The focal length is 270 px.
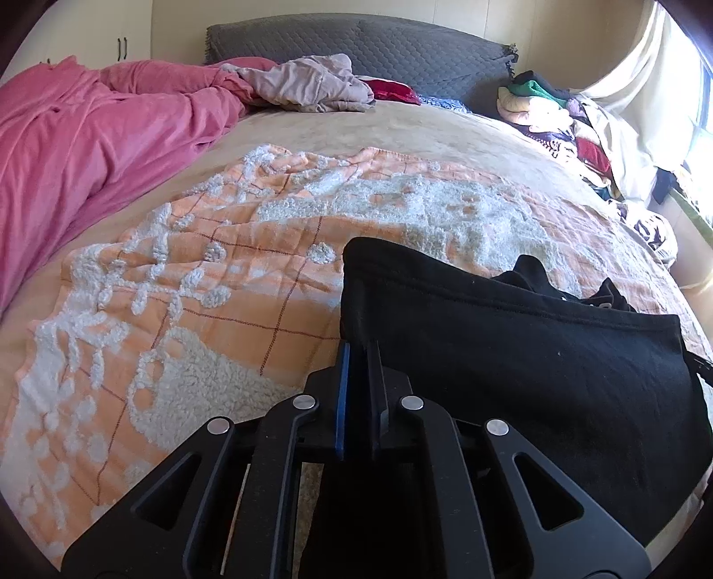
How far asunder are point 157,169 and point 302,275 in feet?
1.207

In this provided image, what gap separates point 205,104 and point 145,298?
0.523m

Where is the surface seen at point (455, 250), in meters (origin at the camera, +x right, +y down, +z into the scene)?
(0.089, -0.030, 0.232)

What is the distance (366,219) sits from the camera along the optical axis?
0.227 meters

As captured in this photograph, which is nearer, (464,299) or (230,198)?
(464,299)

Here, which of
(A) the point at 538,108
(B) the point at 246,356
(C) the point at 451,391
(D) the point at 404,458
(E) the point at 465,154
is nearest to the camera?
(D) the point at 404,458

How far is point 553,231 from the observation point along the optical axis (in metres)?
0.306

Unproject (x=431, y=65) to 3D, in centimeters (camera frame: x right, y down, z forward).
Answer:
(48.2, -138.6, 128.1)

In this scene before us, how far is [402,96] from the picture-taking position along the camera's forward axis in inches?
45.39

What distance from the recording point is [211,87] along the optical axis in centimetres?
53.4

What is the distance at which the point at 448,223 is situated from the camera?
0.261 metres

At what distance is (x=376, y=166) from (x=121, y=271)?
33.8 cm

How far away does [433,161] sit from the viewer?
16.37 inches

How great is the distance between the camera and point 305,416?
0.071m

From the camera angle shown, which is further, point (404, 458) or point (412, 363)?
point (412, 363)

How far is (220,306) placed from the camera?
16.2 centimetres

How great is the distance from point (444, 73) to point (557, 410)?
1909mm
